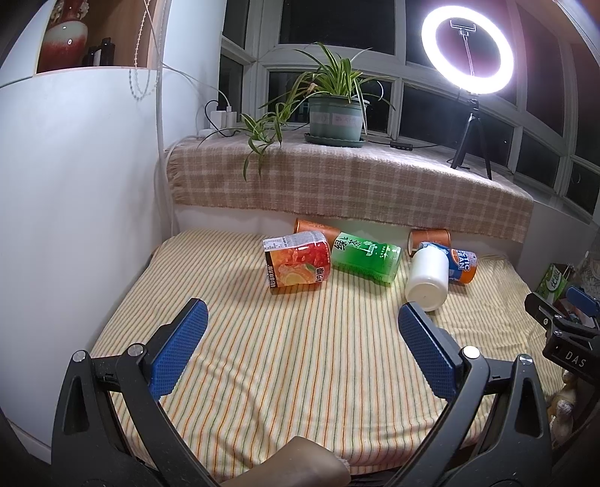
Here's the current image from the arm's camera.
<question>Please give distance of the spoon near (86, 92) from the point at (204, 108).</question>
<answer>This photo doesn't show any spoon.</answer>
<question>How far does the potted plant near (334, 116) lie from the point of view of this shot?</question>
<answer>Around 46.3 centimetres.</answer>
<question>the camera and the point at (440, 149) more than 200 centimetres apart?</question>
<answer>No.</answer>
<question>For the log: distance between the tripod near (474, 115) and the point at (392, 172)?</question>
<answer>Around 31.4 centimetres.</answer>
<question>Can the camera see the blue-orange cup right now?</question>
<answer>Yes.</answer>
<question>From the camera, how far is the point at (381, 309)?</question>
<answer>Around 33.8 centimetres.</answer>
